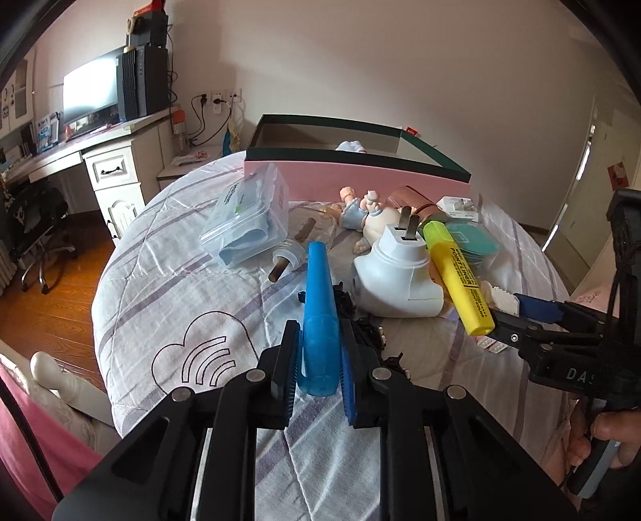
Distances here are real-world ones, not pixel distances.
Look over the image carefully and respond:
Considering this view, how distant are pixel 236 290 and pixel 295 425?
0.10m

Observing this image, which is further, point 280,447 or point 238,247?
point 238,247

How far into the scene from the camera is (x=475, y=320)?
0.13 m

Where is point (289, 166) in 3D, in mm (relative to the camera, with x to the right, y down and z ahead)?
(-26, -99, 236)

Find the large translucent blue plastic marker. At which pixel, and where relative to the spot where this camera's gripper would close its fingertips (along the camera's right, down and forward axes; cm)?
(317, 316), offset (0.1, -1.2, -2.5)

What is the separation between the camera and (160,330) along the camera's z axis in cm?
12.7

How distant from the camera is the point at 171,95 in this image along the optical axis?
97.5cm

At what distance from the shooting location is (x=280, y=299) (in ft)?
0.52

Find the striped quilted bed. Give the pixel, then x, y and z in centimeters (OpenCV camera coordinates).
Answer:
(168, 288), at (-10.4, 1.7, 15.2)

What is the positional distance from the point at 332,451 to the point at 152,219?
253 mm

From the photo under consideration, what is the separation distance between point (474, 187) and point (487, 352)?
202.5 centimetres

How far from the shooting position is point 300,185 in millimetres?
253

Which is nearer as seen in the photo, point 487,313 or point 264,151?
point 487,313

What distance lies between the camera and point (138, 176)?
790 millimetres

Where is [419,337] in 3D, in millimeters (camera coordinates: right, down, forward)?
(67, 47, 145)

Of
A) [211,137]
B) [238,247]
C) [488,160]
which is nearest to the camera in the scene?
[238,247]

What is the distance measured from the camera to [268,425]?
61mm

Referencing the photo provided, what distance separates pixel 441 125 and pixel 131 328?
1.79m

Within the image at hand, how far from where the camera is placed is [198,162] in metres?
1.03
